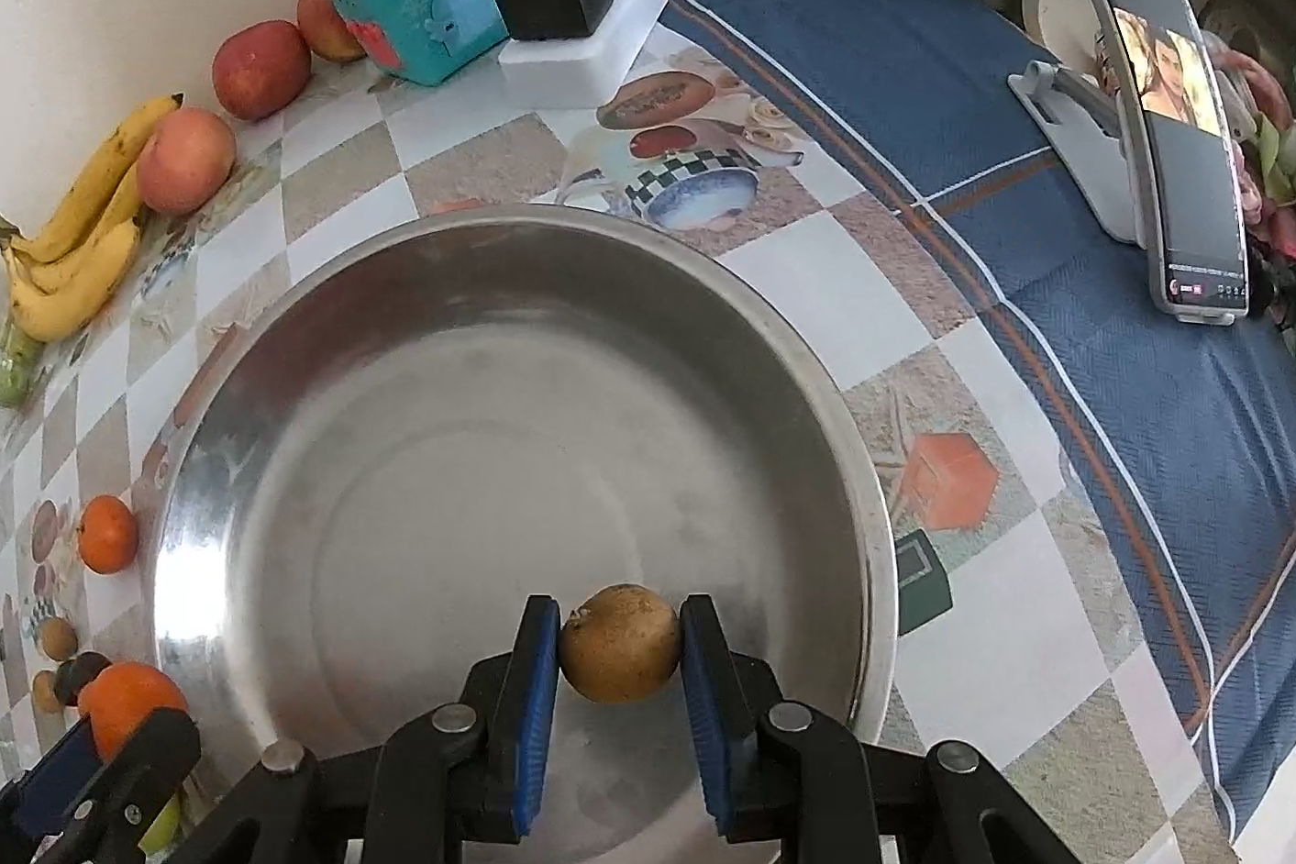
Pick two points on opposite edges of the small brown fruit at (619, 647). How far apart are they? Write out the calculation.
True size ≈ 2.5 cm
Endpoints: (619, 584), (619, 702)
Apparent size = 702 - 584 = 118 px
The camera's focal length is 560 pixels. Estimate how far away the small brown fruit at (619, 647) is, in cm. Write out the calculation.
Depth = focal length × true size / apparent size = 560 × 2.5 / 118 = 11.9 cm
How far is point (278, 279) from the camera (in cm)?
21.7
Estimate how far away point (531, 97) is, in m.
0.213
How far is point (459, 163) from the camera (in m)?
0.214
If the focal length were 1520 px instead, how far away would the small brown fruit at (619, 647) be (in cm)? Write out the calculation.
Depth = focal length × true size / apparent size = 1520 × 2.5 / 118 = 32.2 cm
